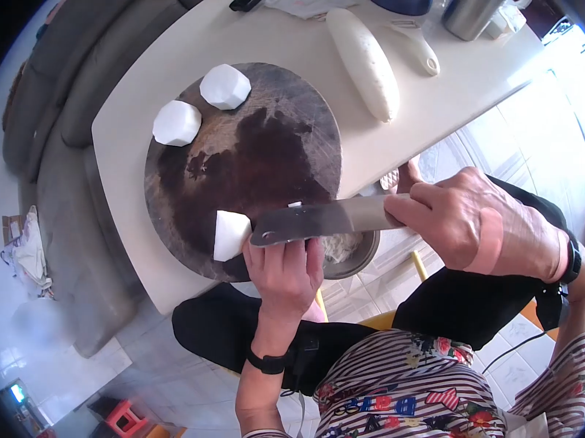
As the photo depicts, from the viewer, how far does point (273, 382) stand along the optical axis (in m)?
0.281

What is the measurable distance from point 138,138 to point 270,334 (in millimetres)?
457

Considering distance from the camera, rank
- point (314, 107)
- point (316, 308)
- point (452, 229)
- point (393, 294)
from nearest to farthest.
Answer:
point (452, 229)
point (314, 107)
point (316, 308)
point (393, 294)

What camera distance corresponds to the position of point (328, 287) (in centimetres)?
78.5

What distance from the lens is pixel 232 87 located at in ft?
0.775

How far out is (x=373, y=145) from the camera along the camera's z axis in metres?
0.272

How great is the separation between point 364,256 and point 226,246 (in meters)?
0.556

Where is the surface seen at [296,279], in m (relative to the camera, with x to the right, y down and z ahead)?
(0.004, 0.061, 0.220)

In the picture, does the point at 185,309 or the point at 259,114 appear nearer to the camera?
the point at 259,114

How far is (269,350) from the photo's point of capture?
26.8 cm

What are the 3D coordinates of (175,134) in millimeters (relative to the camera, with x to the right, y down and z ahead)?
(-156, -114, 256)

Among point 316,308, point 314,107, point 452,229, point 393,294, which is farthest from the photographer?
point 393,294

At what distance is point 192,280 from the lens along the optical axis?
1.176 feet

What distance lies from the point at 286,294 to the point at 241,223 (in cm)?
9.6

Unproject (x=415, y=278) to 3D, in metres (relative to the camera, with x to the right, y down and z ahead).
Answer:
(0.455, 0.215, 0.722)

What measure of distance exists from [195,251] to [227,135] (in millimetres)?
168

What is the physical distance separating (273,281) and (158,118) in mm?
273

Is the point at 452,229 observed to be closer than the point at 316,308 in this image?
Yes

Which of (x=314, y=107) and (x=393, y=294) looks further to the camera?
(x=393, y=294)

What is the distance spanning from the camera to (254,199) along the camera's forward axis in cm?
27.8

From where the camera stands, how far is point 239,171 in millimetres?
280

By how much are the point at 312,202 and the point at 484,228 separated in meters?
0.182

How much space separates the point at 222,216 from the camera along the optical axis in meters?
0.245
